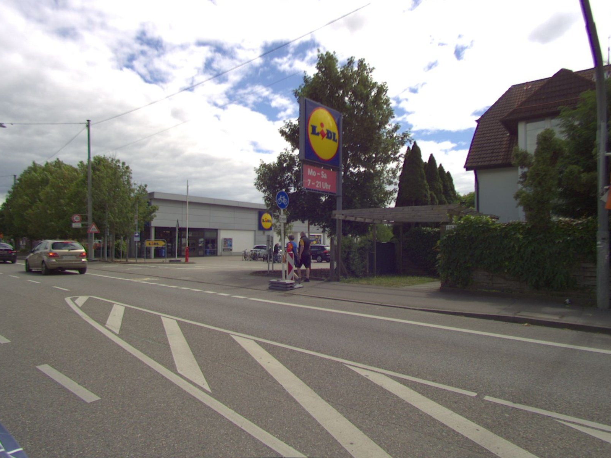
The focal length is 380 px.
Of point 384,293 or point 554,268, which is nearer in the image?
point 554,268

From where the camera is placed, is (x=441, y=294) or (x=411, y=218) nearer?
(x=441, y=294)

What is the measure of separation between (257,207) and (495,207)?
34233 mm

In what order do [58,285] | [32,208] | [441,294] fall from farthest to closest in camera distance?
[32,208], [58,285], [441,294]

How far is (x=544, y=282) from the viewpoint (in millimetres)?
9829

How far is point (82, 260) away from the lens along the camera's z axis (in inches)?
652

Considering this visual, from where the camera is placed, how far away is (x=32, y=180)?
38.9 m

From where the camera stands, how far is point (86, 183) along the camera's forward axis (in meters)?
31.3

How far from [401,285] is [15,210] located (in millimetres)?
42927

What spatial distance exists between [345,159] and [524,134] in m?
8.48

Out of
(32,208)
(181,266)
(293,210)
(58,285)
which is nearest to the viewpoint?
(58,285)

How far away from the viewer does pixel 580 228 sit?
939 centimetres

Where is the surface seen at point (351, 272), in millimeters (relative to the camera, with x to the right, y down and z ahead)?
(1811, 1690, 15252)

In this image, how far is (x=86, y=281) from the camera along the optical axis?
13.9m

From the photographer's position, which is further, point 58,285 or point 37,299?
point 58,285

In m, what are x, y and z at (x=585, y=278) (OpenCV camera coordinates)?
(6.67, 1.15, 9.44)

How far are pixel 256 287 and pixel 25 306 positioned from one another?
649 cm

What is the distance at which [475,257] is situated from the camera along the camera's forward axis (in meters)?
10.9

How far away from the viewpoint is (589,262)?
9.38 m

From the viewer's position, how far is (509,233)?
10402 millimetres

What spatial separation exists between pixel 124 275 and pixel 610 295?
17.0 m

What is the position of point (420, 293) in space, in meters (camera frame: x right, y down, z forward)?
(3.22, 1.77, 10.90)

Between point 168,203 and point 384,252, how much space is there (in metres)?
29.6
